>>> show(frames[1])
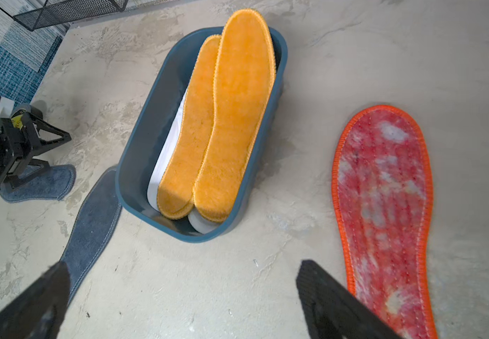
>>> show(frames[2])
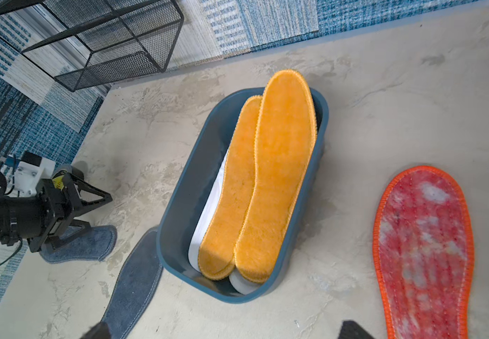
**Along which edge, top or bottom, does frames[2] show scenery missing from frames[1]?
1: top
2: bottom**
1

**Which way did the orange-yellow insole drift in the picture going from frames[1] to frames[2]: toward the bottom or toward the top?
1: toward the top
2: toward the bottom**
2

